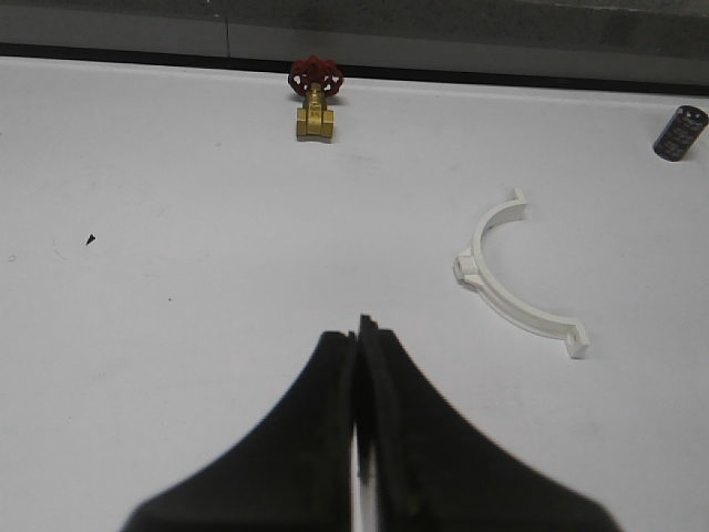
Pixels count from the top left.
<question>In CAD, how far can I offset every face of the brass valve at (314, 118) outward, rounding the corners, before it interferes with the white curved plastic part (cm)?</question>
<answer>15.9</answer>
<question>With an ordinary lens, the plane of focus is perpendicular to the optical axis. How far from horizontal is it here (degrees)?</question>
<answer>38</answer>
